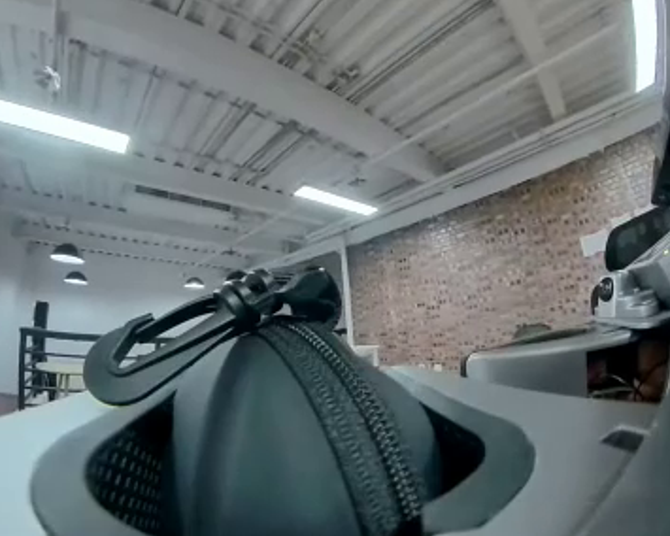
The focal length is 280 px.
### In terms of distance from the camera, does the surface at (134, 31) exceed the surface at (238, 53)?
Nope

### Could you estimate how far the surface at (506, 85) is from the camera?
1.9 m, roughly.

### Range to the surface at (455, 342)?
3.8 m, roughly.

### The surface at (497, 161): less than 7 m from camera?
Yep

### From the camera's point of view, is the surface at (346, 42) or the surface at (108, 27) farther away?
The farther one is the surface at (346, 42).

